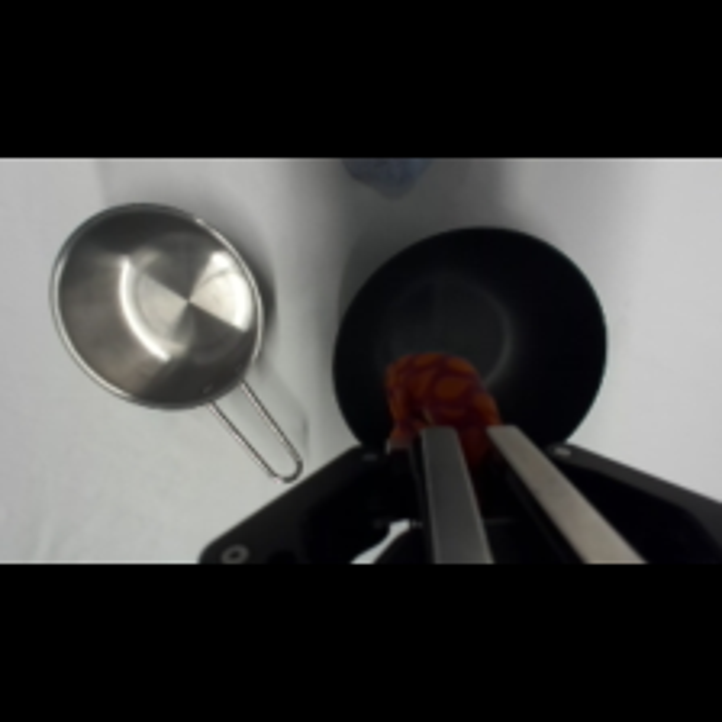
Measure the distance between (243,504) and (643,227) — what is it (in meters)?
0.386

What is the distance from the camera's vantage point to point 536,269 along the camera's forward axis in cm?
24.7

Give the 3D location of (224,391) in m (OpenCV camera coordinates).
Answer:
(-0.093, 0.017, 0.263)

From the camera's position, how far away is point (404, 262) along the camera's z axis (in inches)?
9.56

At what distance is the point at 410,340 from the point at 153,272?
0.196m

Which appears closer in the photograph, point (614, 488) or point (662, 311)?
point (614, 488)

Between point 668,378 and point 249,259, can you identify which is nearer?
point 249,259

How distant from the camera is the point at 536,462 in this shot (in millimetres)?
96

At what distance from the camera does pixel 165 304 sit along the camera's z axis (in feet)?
0.953

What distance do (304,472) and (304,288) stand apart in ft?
0.515

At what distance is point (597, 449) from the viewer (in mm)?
336

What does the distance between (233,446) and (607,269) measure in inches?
12.80

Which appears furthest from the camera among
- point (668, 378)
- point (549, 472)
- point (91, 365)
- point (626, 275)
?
point (668, 378)

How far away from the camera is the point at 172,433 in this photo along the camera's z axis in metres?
0.323

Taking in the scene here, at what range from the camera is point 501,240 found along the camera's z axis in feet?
0.760

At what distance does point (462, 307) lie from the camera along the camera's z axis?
291 millimetres

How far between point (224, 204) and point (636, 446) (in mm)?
385

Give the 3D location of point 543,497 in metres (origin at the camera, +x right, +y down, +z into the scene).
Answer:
(0.039, 0.028, 0.083)

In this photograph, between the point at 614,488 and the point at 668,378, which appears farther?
the point at 668,378

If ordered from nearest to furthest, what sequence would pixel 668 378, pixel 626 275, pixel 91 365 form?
pixel 91 365, pixel 626 275, pixel 668 378

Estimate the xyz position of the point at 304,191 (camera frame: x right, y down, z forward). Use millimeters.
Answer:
(-40, -121, 271)

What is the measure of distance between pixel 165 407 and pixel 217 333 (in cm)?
6.6

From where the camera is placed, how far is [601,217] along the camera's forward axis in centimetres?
28.0
